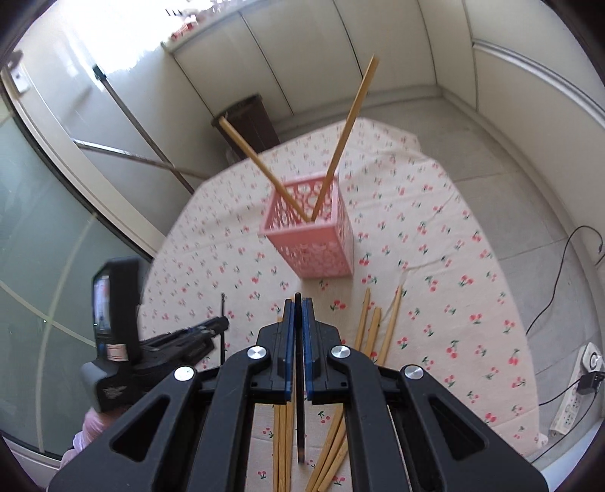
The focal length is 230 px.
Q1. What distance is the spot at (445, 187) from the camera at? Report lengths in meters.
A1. 0.287 meters

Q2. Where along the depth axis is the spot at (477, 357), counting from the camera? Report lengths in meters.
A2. 0.160 meters

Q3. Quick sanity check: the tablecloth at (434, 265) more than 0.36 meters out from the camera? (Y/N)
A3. N

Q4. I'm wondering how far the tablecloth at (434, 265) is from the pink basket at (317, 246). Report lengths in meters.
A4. 0.140 meters

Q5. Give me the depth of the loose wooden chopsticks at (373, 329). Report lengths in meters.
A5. 0.222 meters

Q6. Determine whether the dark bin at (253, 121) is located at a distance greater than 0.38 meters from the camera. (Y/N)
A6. Y

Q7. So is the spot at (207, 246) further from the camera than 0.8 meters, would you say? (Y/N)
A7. N

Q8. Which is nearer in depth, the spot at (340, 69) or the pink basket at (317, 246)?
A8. The pink basket at (317, 246)

